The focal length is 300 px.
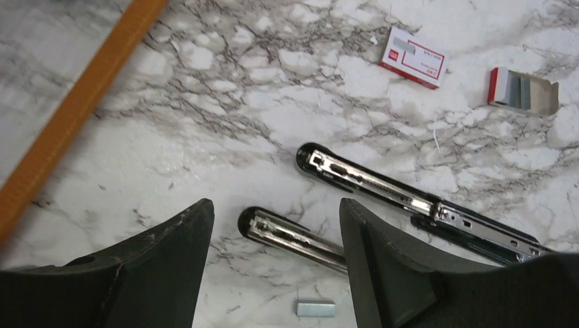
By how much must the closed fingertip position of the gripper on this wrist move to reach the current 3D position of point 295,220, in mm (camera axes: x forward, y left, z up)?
(126, -11, -30)

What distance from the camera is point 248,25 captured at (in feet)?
0.904

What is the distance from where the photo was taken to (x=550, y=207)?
12.98 inches

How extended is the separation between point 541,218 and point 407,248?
34.6cm

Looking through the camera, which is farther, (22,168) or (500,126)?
(500,126)

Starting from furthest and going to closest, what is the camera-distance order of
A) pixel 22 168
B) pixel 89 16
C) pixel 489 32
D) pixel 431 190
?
pixel 489 32 > pixel 431 190 > pixel 89 16 > pixel 22 168

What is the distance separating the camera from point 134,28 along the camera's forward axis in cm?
23.4

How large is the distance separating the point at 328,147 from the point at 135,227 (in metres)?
0.186

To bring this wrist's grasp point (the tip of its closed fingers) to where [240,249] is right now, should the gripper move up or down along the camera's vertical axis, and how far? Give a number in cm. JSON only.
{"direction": "down", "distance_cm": 5.5}

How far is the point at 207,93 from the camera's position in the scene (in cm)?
26.6

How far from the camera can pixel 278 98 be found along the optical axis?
27.7 cm

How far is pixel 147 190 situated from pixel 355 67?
0.225 metres

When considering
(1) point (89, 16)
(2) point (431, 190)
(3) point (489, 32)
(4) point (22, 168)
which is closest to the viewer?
(4) point (22, 168)

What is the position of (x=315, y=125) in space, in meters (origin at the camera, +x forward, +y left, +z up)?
(0.283, -0.022, 0.040)

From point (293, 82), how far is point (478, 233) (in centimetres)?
22.7

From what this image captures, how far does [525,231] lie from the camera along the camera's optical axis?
1.057ft

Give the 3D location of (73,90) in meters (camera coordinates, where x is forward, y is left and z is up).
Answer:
(0.225, 0.169, 0.059)

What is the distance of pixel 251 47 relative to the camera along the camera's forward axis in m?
0.275

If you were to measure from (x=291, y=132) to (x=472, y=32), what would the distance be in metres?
0.233

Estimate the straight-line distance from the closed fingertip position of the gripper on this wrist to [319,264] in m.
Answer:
0.126

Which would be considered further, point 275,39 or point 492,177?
point 492,177

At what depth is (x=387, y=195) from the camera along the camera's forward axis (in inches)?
10.40

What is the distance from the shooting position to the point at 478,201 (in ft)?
1.026

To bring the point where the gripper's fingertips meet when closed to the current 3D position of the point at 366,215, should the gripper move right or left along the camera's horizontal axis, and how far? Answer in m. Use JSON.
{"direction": "right", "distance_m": 0.037}

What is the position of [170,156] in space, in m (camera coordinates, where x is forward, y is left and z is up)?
(0.257, 0.106, 0.010)

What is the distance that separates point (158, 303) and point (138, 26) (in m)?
0.231

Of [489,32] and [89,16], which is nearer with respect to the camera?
[89,16]
